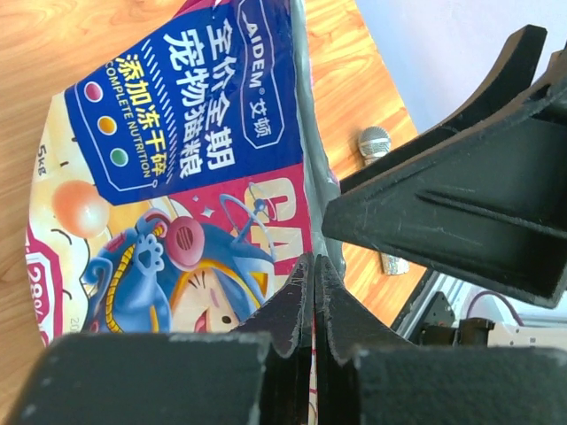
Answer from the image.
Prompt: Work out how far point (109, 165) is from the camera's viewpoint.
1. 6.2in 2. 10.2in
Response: 2

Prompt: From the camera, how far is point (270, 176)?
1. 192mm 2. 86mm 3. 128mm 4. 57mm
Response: 1

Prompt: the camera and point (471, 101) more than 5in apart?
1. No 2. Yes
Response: 2

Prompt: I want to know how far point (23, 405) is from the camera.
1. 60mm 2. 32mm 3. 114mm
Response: 2

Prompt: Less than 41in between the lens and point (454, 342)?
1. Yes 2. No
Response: 1

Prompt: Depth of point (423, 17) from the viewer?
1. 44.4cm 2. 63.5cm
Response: 2

